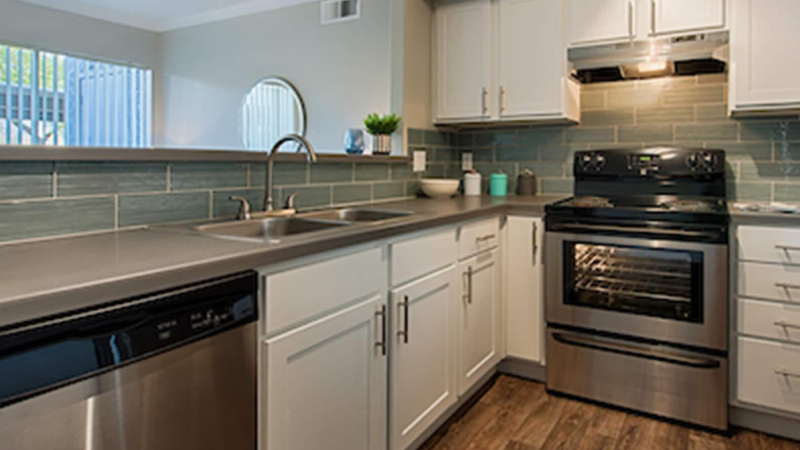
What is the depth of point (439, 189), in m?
2.779
